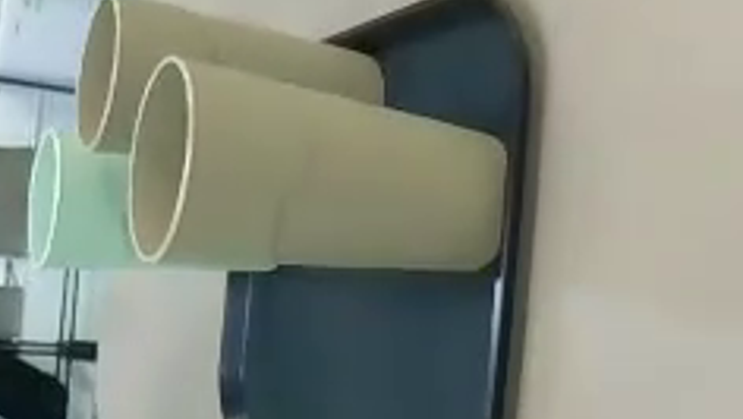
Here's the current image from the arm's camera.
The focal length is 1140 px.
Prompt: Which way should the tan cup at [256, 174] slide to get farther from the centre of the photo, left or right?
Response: left

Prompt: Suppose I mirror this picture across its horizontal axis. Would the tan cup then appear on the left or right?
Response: left

